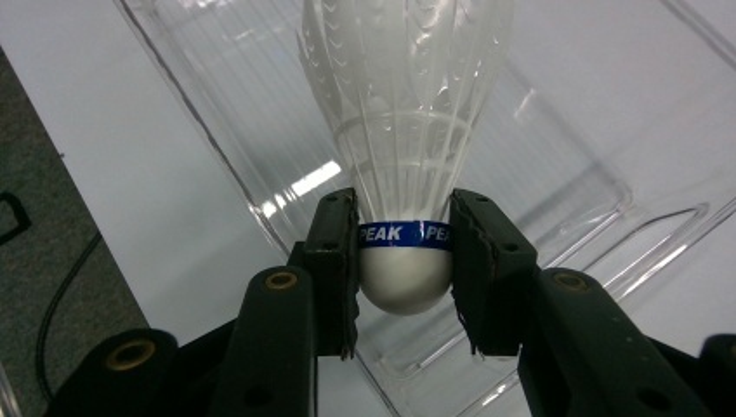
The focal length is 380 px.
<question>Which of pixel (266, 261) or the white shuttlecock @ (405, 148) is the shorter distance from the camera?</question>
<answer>The white shuttlecock @ (405, 148).</answer>
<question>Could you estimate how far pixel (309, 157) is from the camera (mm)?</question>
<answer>190 millimetres.</answer>
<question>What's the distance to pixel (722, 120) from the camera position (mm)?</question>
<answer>200 millimetres.</answer>
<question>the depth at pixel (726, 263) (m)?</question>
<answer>0.181 metres.</answer>
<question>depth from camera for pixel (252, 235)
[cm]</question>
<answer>18.0 centimetres.</answer>
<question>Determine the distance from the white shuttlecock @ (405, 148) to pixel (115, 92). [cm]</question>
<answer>18.4 centimetres.</answer>
